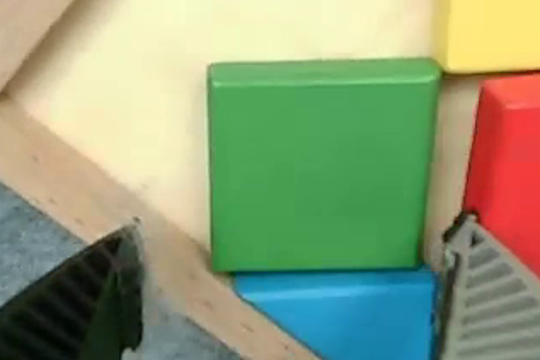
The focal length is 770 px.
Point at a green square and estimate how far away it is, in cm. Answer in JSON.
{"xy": [319, 144], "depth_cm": 12.2}
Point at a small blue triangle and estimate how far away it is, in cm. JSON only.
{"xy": [365, 321], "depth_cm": 13.6}
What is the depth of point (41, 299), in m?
0.108
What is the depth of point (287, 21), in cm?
12.3
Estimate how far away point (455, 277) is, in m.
0.107
